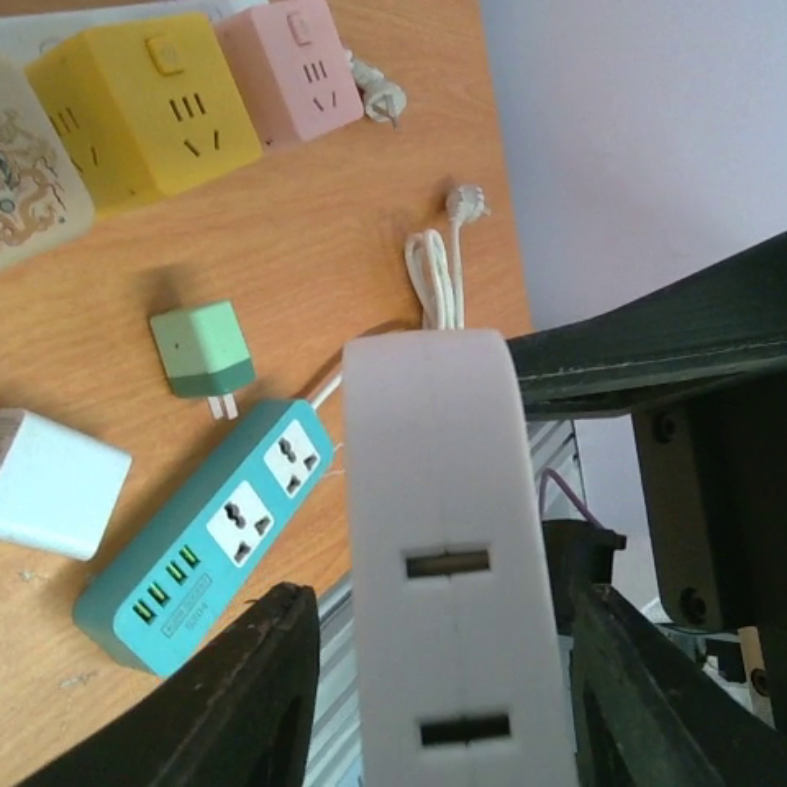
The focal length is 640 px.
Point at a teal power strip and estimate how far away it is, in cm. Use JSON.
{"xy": [151, 607], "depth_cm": 29.0}
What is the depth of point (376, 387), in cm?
7.5
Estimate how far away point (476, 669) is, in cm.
6.8
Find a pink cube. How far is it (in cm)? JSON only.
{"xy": [282, 48], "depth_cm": 28.9}
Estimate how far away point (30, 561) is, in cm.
27.4
